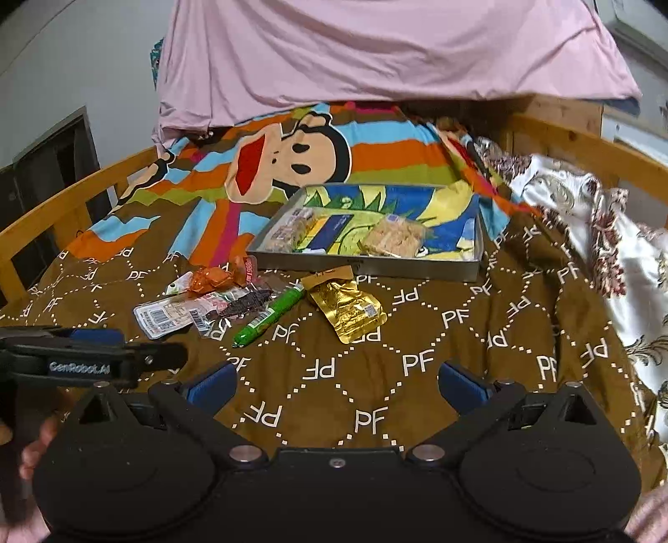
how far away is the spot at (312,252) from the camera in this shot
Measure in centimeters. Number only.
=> 48.3
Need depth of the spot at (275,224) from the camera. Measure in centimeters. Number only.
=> 56.3
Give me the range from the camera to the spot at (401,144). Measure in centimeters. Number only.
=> 68.9
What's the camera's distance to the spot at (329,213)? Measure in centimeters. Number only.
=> 60.3
